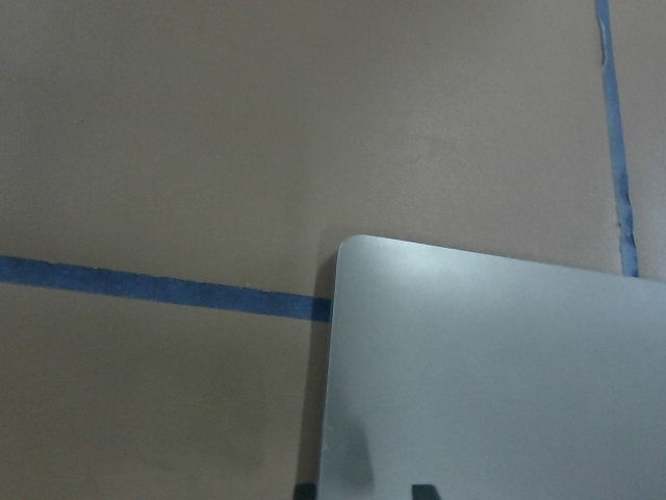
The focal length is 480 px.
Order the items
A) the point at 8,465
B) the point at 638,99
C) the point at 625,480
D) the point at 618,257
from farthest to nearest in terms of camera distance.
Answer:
1. the point at 638,99
2. the point at 618,257
3. the point at 625,480
4. the point at 8,465

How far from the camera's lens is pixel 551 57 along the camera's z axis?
0.893 feet

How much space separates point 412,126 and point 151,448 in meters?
0.181

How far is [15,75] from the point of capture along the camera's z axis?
199 mm

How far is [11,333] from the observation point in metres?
0.175

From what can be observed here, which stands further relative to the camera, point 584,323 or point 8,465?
point 584,323

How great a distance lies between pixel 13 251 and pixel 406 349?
0.158m

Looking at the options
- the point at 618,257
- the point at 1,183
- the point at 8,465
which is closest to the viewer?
the point at 8,465

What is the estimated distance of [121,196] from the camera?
197mm

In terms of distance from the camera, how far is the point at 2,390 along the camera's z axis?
17.0cm

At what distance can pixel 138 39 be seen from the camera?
0.216 metres

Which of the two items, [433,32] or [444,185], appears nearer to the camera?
[444,185]

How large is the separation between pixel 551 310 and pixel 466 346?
4.7cm

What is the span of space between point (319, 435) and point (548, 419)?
0.100 metres

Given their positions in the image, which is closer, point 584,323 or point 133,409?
point 133,409

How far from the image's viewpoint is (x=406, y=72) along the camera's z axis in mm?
246

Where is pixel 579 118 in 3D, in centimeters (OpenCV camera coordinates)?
(13.5, -7.4, 26.6)

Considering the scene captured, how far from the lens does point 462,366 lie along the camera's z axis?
8.11 inches

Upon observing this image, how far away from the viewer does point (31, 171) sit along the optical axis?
0.627ft

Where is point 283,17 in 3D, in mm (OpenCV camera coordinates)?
(-25, -116, 237)

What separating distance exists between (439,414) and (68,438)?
140mm

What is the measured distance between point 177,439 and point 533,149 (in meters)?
0.216

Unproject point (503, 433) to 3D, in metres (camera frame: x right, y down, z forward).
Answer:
(0.071, 0.076, 0.202)
